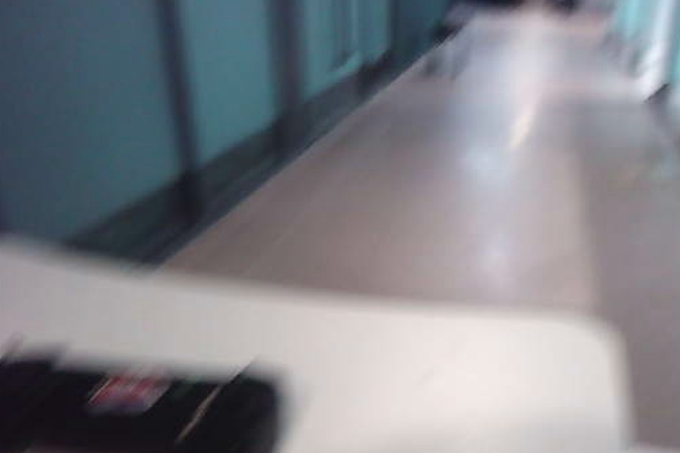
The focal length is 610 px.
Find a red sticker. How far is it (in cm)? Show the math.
Pixel: (131, 395)
Edges: (93, 394), (162, 394)
Apparent size = 162 − 93 = 69 px
True size ≈ 4.7 cm
Distance = focal length × true size ÷ apparent size = 610 × 4.7 ÷ 69 = 41.6 cm
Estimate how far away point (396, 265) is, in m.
2.37
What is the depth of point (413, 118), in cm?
448.9
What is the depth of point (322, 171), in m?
3.38
